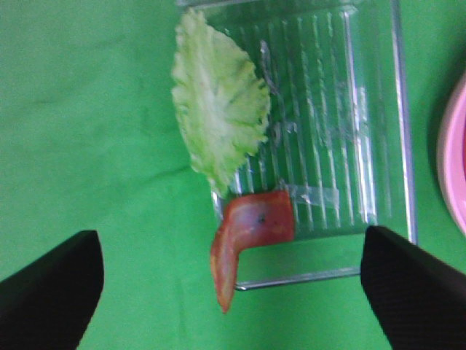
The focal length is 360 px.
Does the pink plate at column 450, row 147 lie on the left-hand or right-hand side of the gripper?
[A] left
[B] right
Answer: [B] right
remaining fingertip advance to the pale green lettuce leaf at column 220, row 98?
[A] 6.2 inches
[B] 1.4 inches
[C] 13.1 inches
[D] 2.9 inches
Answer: [A] 6.2 inches
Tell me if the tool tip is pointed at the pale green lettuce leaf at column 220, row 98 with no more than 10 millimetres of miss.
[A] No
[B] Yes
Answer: [A] No
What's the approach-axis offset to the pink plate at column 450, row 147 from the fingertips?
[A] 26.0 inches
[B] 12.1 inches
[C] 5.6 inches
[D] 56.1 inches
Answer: [C] 5.6 inches
